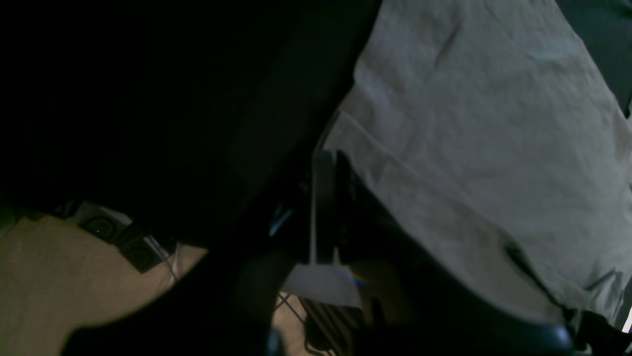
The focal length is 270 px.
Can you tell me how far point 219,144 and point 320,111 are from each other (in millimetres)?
67

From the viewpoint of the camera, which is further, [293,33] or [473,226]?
[473,226]

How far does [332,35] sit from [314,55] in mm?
19

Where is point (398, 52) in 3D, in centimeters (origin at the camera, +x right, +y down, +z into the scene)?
(5.7, -9.4, 19.7)

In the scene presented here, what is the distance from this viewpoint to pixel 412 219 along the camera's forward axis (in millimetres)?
216

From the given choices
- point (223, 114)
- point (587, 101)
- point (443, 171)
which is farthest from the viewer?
point (587, 101)

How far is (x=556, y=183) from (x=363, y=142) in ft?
0.889

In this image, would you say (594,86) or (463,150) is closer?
(463,150)

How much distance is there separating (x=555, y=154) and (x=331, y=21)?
0.299 meters

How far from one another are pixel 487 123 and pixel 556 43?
150mm

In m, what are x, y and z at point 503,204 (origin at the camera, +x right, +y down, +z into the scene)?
(0.182, 0.024, 0.267)

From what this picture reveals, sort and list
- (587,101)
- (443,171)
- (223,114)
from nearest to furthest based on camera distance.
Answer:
1. (223,114)
2. (443,171)
3. (587,101)

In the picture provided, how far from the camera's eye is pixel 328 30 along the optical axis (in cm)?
17.6

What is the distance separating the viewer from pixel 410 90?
0.205 metres

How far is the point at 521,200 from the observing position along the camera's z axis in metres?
0.280

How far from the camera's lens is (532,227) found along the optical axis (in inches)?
11.56

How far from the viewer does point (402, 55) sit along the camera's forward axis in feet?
0.653

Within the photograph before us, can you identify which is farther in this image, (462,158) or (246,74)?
(462,158)

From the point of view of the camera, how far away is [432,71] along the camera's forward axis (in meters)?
0.213

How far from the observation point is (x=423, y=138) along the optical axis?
21.4 cm

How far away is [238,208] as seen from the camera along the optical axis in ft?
0.533

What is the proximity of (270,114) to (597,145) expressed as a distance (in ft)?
1.461

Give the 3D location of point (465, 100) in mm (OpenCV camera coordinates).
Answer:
(125, -70, 231)
